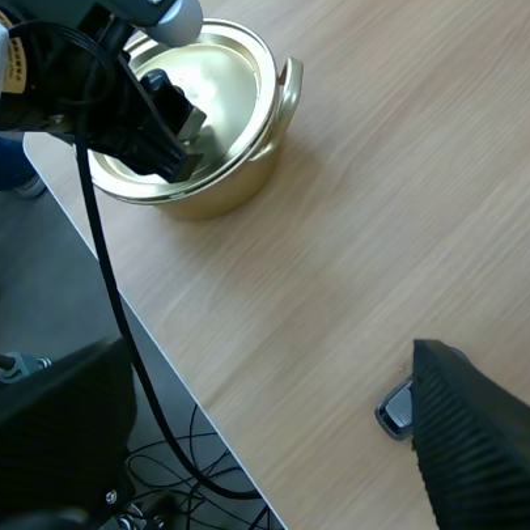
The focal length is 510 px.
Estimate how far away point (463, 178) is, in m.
0.385
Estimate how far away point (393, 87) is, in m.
0.440
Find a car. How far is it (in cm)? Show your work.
Pixel: (391, 410)
Opposite edges: (392, 438), (394, 389)
Apparent size = sqrt((394 - 392)^2 + (438 - 389)^2) = 49 px
Real size: about 2.9 cm
Distance from the camera = focal length * real size / apparent size = 510 * 2.9 / 49 = 30.2 cm
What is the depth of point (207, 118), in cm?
38.6
